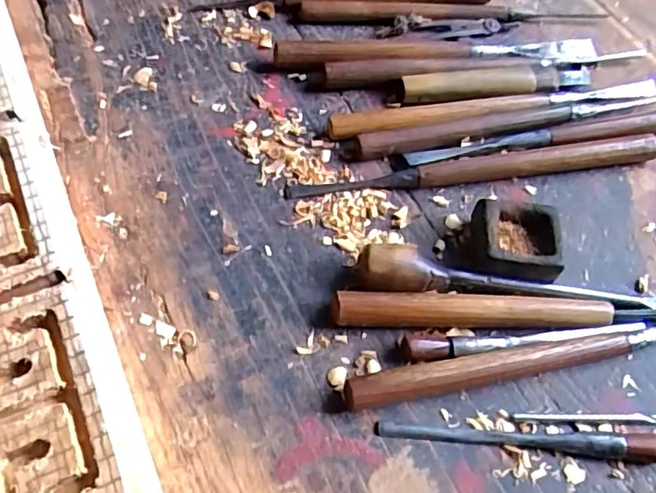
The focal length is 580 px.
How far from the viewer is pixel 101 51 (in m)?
0.43

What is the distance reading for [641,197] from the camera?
400 mm

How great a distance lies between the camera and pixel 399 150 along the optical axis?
39.5cm

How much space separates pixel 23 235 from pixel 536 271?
290 millimetres

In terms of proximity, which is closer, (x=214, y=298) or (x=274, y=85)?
(x=214, y=298)

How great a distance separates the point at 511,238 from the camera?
36.0cm

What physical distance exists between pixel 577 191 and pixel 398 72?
15.0 cm

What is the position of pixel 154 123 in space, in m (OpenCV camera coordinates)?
(-0.120, -0.085, 0.398)

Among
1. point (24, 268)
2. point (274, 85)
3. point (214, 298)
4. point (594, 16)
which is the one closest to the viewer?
point (24, 268)

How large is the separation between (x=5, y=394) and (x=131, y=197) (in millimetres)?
140

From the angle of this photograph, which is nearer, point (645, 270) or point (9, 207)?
point (9, 207)

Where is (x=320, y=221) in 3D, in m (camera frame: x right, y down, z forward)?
(-0.005, -0.016, 0.370)

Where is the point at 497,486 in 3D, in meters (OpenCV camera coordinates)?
(0.086, 0.121, 0.300)

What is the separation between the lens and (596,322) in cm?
34.0

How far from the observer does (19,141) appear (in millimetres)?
343

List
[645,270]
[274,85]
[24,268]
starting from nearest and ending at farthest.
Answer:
[24,268] → [645,270] → [274,85]

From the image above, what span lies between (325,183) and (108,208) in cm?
13.9

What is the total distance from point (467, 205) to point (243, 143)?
157mm

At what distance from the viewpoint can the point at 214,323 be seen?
329mm

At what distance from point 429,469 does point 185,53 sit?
1.097ft

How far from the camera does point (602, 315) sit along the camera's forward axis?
0.34 metres

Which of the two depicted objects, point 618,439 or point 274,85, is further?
point 274,85

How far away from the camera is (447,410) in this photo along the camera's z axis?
0.32 meters
